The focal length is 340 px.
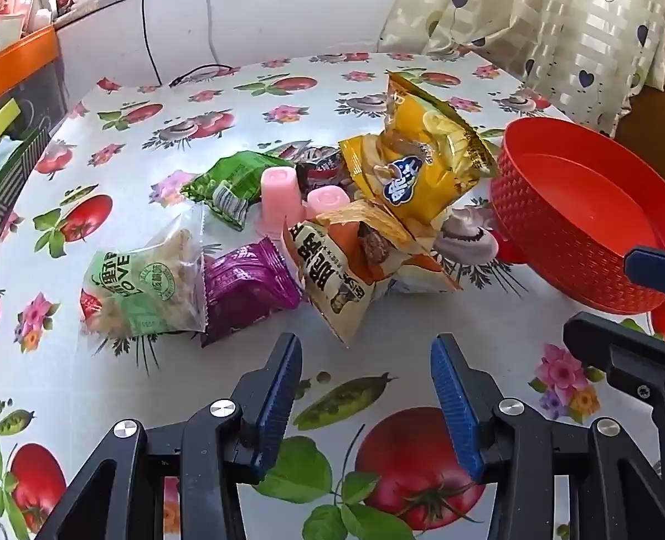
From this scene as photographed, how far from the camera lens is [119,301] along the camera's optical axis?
0.560 ft

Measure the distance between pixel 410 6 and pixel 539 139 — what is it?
442 mm

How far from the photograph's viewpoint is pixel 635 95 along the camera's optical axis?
588 mm

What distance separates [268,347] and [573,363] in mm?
190

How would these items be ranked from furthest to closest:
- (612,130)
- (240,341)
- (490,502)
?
(612,130) → (240,341) → (490,502)

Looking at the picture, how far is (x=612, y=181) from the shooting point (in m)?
0.282

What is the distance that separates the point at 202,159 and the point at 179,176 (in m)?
0.032

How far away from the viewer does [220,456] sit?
0.213ft

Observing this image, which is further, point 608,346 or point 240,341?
point 240,341

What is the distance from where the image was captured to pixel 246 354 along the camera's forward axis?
0.617 feet

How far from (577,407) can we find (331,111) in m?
0.389

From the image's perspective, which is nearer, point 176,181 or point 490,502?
point 490,502

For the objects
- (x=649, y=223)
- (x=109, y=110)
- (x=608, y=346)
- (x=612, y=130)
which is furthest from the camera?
(x=612, y=130)

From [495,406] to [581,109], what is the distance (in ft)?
3.208

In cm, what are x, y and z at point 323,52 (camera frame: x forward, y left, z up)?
(60.1, 2.7, 44.8)

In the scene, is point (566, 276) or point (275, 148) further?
point (275, 148)

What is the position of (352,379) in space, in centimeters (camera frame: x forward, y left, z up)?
(17.8, -1.0, -5.9)

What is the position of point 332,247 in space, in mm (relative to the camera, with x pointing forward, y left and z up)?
(164, 0, 11)

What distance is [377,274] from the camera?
168mm

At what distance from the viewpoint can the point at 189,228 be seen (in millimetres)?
191

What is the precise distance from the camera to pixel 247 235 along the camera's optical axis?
248 millimetres

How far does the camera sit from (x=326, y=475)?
0.475ft

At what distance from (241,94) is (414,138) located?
0.349m
